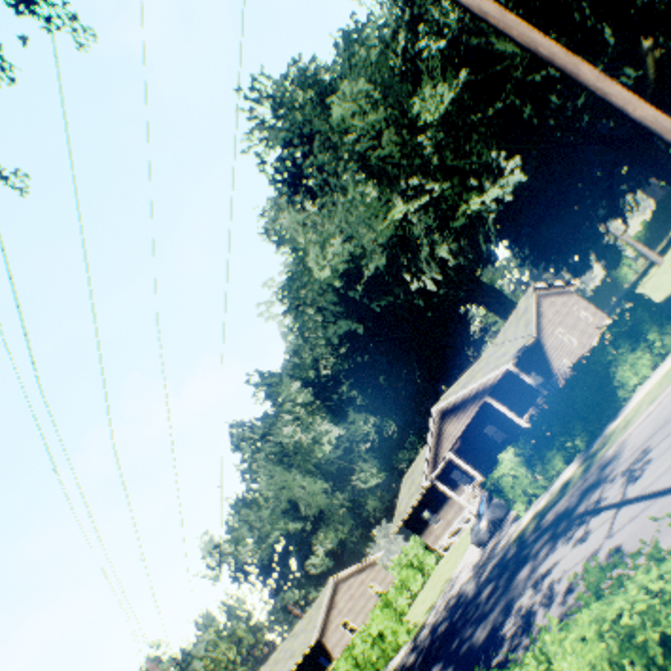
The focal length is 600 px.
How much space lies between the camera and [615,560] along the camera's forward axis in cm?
394

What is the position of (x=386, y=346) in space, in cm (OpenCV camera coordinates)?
(544, 138, 6083)

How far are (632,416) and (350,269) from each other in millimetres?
36503

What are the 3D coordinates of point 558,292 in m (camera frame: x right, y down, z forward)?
(16.47, -3.11, 43.13)

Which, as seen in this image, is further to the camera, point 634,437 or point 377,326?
point 377,326

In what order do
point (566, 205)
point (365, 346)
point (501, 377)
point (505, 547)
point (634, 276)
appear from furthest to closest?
point (634, 276) → point (365, 346) → point (501, 377) → point (505, 547) → point (566, 205)

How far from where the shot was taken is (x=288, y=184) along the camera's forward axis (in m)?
66.6

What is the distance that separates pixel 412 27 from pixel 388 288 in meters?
37.8

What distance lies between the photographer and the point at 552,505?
60.9ft

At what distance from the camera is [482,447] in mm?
40829

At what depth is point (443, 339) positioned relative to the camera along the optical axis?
2257 inches

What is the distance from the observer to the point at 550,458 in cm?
2149

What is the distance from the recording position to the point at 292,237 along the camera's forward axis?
211ft

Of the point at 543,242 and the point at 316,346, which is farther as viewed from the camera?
the point at 316,346

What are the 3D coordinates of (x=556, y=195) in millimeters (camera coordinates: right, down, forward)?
(6605, -4063, 17770)

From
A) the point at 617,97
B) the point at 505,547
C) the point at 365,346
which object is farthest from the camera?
the point at 365,346

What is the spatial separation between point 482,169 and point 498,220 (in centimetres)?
549

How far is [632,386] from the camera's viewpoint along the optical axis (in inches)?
760

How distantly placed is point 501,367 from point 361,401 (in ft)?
98.2

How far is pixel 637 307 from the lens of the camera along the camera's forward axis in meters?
18.7

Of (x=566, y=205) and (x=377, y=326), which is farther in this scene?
(x=377, y=326)

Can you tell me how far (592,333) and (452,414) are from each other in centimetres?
1259

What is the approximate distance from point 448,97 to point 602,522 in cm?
1061
